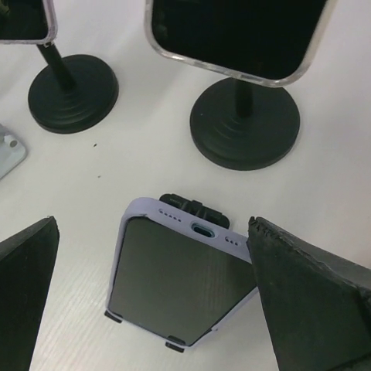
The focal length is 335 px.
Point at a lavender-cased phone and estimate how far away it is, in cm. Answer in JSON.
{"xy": [178, 282], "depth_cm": 19.5}
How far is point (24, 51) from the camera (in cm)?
46.2
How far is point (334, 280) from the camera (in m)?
0.08
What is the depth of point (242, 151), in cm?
32.9
